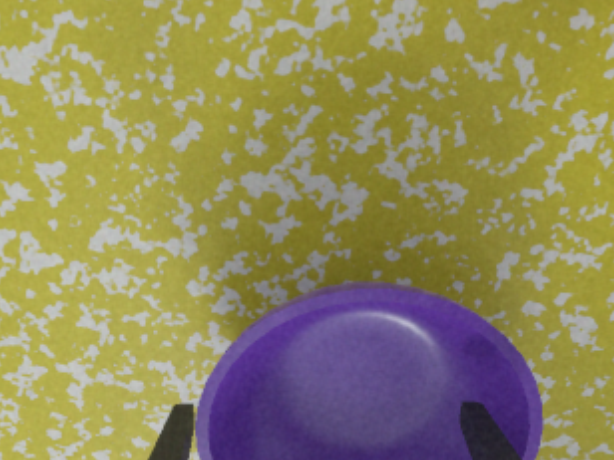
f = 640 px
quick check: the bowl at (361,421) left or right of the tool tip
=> right
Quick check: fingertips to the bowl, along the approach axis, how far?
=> about 1.4 cm
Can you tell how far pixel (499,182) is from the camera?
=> about 15.1 cm
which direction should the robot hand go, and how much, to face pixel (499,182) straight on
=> 4.0 cm to the right and 5.4 cm up
